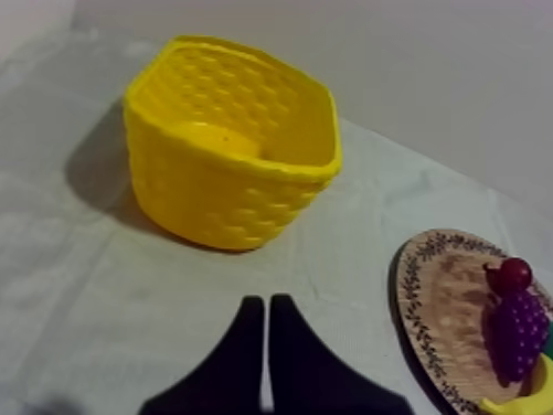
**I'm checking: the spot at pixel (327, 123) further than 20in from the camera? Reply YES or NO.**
NO

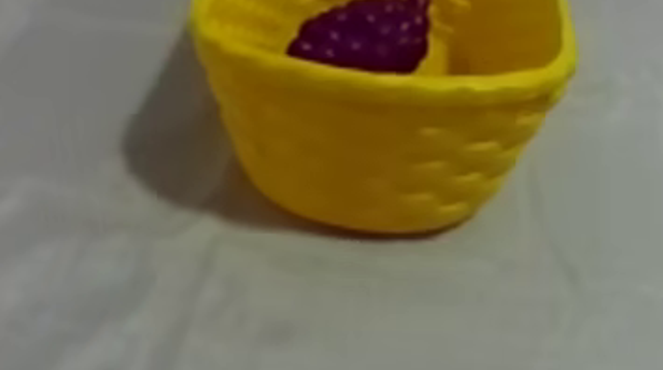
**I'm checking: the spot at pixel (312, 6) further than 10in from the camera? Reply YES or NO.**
YES

